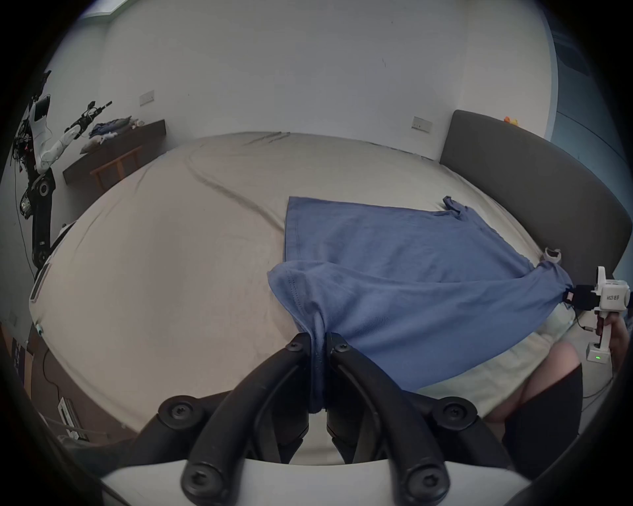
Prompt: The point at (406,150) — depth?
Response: Maybe 121.6 centimetres.

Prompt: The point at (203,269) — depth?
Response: Maybe 24.7 centimetres.

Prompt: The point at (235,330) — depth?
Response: Maybe 19.2 centimetres.

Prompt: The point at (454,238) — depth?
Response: Maybe 34.6 centimetres.

